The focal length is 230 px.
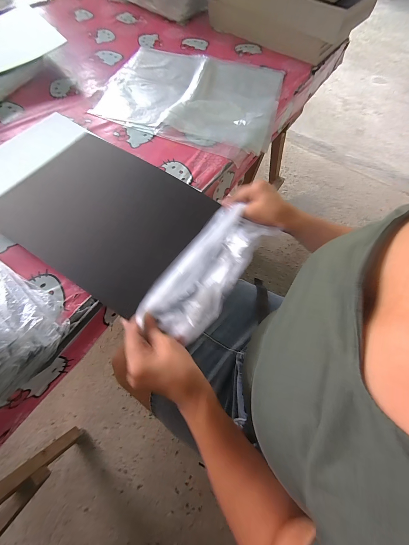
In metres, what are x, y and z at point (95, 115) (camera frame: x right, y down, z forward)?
(-0.248, -0.356, 0.530)

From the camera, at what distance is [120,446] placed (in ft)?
3.122

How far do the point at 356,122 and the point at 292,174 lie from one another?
95.5 centimetres

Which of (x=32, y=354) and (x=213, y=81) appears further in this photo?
(x=213, y=81)

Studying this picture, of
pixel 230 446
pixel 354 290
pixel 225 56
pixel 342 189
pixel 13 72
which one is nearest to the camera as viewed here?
pixel 354 290

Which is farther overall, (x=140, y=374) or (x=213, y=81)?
(x=213, y=81)

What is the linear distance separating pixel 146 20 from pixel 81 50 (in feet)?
0.829

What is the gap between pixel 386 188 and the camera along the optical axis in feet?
5.541

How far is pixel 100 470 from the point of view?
916 mm

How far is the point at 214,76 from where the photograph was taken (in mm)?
600

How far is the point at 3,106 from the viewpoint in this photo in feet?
1.709

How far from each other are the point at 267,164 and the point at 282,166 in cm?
12.6

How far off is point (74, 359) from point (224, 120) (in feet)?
1.864

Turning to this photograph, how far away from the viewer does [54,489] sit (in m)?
0.869

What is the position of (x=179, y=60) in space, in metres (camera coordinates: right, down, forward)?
(-0.068, -0.579, 0.636)

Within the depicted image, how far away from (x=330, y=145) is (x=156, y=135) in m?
1.892

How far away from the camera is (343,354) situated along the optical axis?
0.151m

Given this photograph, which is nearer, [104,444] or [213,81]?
[213,81]

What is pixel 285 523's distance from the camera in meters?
0.214

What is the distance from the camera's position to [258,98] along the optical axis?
566mm

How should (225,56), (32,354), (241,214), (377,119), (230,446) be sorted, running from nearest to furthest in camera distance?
(230,446) < (32,354) < (241,214) < (225,56) < (377,119)

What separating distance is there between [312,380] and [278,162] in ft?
4.429

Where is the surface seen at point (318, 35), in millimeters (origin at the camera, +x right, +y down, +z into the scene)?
(298, -618, 607)
